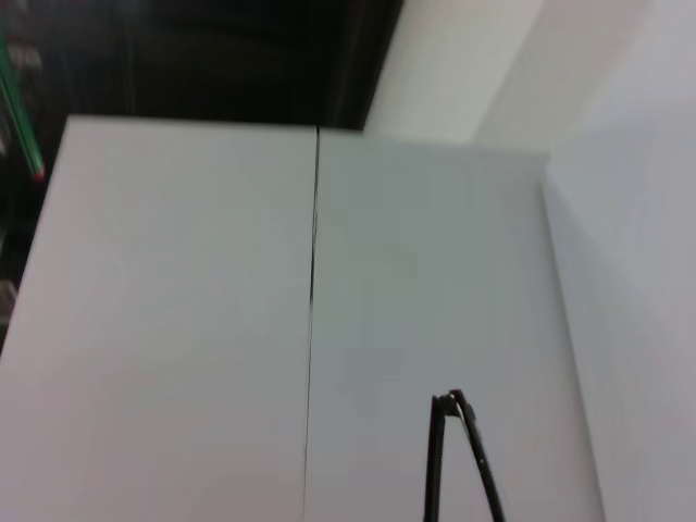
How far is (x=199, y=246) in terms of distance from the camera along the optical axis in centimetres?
99.0

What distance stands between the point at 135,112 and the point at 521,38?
94.88 inches

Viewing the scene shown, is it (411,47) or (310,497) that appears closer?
(310,497)

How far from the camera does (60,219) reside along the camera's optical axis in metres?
0.977

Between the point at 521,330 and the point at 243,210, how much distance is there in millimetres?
464

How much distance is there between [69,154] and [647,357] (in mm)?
878

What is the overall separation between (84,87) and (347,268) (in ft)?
8.360

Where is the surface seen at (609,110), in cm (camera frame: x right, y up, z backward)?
(36.6, 22.0, -95.8)

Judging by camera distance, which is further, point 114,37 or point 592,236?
point 114,37

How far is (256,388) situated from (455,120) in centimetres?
86.8

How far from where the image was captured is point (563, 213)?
41.08 inches

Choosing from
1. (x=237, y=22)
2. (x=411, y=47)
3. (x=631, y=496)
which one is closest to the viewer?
(x=631, y=496)

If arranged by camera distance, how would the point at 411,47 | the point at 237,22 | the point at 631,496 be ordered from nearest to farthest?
1. the point at 631,496
2. the point at 411,47
3. the point at 237,22

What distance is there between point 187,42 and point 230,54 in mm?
183

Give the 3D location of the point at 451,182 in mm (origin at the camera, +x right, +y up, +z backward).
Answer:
(162, 136, -1108)

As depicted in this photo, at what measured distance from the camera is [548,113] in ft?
3.693

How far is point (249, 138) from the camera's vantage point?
1.092 metres

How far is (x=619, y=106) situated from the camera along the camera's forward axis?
0.935 metres

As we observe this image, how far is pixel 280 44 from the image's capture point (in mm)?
2827

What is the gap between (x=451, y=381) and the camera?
94.3 centimetres

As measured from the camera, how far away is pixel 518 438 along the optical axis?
36.11 inches

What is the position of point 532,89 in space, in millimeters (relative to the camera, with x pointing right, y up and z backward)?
(314, 308, -1179)

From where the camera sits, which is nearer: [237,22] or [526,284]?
[526,284]
